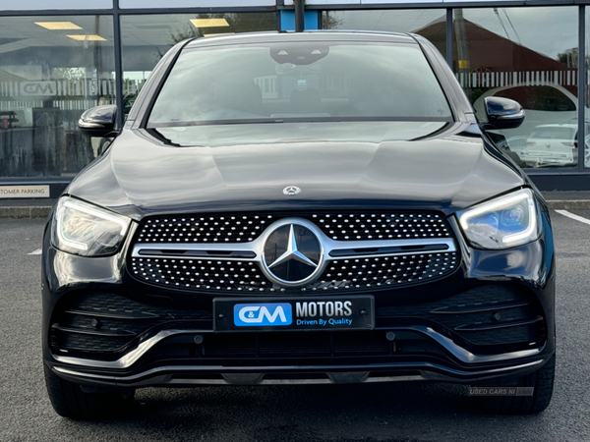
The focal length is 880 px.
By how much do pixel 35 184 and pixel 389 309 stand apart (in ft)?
36.9

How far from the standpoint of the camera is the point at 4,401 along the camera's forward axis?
12.1 ft

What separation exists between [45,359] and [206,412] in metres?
0.71

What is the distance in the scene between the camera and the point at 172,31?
13.4 metres

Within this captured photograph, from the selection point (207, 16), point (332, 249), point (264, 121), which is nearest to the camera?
point (332, 249)

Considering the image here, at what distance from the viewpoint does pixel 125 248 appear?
9.32 feet

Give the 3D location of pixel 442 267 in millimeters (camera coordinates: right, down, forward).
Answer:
(469, 148, 2785)

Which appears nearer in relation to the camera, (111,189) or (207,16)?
(111,189)

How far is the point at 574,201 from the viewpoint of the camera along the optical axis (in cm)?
1140

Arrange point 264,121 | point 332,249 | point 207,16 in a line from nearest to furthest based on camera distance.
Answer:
point 332,249, point 264,121, point 207,16

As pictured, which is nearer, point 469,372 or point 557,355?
point 469,372

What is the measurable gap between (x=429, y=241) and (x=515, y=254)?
0.30 metres

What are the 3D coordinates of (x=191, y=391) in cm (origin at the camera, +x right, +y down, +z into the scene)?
(-44, 72, 371)

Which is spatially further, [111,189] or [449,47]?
[449,47]

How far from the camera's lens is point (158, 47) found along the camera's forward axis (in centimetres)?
1340

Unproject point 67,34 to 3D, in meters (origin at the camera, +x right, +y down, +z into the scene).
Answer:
(-3.43, -2.81, 13.23)

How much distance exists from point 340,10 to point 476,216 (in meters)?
10.9

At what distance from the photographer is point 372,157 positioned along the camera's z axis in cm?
319

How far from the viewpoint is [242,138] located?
356cm

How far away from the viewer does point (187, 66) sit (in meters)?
4.42

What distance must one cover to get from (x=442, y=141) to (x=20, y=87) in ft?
36.6

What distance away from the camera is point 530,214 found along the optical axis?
294 centimetres

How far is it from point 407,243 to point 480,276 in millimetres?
258
